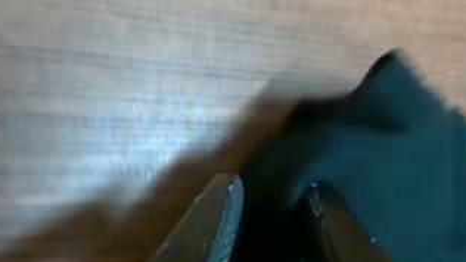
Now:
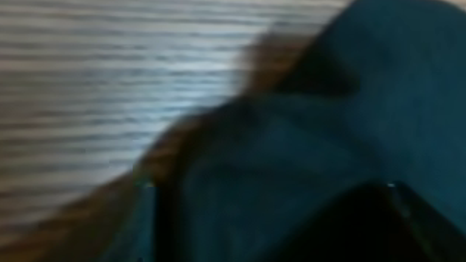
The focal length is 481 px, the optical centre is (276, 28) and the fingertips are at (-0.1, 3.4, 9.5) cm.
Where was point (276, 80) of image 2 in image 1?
[274, 129]
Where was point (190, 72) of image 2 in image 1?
[198, 115]
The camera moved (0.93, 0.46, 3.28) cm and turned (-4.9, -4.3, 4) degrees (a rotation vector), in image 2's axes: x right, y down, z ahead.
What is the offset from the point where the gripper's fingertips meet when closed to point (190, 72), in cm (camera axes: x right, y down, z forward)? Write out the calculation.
Same point in image 1: (198, 115)
Lens distortion: small
Without the rotation = (198, 115) rotated by (4.9, 4.3, -4) degrees = (240, 76)
Shift in x = 240 − 190 = 50 px
Pixels from centre = 240 − 276 = -36 px
Depth = (focal length × move right − pixels from centre × move ahead) / shift = (481 × 0.93 − (-36) × 3.28) / 50 = (447.33 − (-118.08)) / 50 = 565.41 / 50 = 11.3 cm
Right of the camera = (x − centre x) × depth / focal length = (190 − 276) × 11.3 / 481 = -2.0 cm
Down from the camera = (y − centre y) × depth / focal length = (72 − 28) × 11.3 / 481 = 1.0 cm
Offset = (right, down, depth) − fingertips = (-2.0, 1.0, 11.3) − (-0.1, 3.4, 9.5) = (-1.9, -2.4, 1.8) cm
Is that point where the fingertips would close? no
